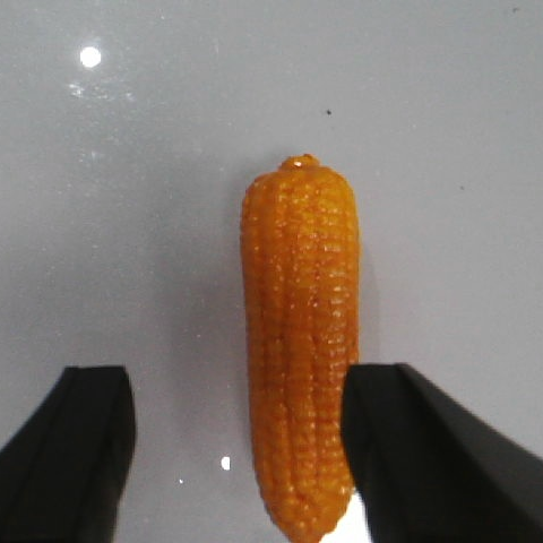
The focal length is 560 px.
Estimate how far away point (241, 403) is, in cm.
22.7
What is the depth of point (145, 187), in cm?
24.2
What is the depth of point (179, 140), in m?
0.245
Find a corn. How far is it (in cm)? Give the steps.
Pixel: (299, 229)
Opposite edges: (248, 348), (356, 348)
Apparent size = 356 − 248 = 108 px
Actual size ≈ 3.8 cm
Distance from the camera = focal length × actual size ÷ apparent size = 560 × 3.8 ÷ 108 = 19.7 cm
